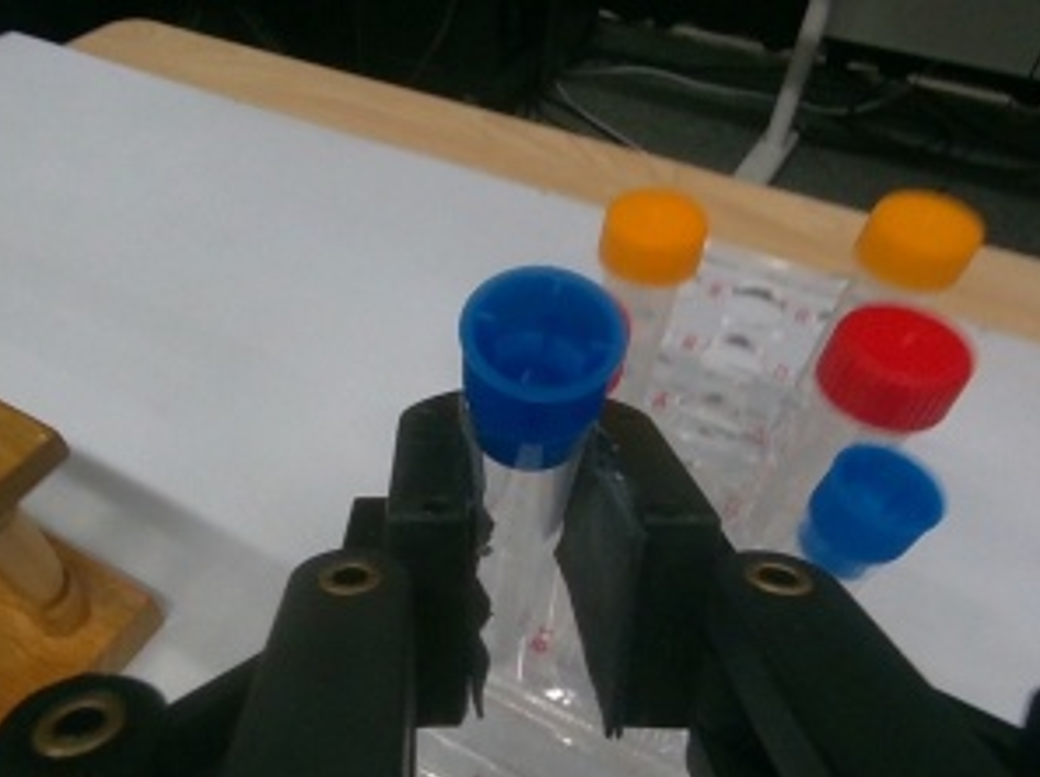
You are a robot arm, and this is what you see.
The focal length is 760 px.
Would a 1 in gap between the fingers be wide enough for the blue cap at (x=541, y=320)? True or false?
True.
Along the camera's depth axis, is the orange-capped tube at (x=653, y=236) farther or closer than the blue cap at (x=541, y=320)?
Farther.
